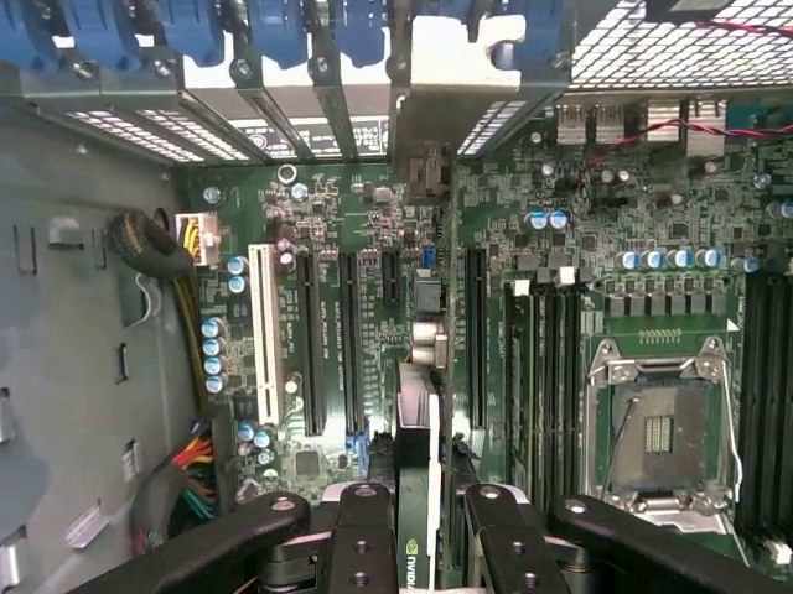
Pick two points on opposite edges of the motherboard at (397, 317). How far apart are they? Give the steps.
True size ≈ 27.8 cm
Opposite edges: (201, 301), (752, 348)
Size in pixels = √((752 − 201)² + (348 − 301)²) = 553 px
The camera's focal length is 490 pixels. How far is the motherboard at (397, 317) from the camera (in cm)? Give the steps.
Depth = focal length × true size ÷ size in pixels = 490 × 27.8 ÷ 553 = 24.6 cm
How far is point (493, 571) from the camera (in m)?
0.08
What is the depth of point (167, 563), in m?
0.08
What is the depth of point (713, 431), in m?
0.25
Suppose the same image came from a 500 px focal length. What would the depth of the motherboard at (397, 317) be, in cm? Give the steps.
Depth = focal length × true size ÷ size in pixels = 500 × 27.8 ÷ 553 = 25.1 cm
